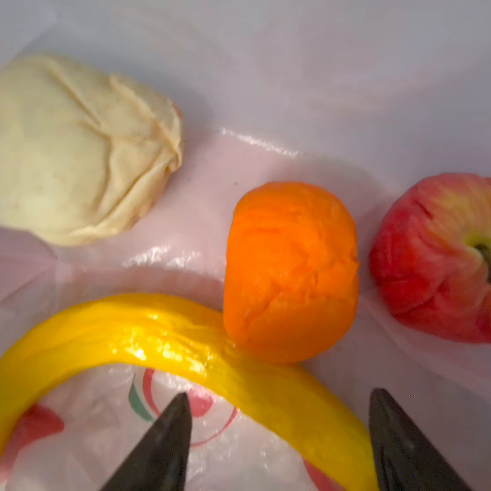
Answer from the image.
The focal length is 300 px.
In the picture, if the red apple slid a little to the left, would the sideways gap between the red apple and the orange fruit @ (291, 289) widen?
no

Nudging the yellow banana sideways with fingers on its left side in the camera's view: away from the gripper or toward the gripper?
toward the gripper

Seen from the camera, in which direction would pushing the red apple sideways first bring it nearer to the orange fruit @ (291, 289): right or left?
left

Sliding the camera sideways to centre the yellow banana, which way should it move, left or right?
left

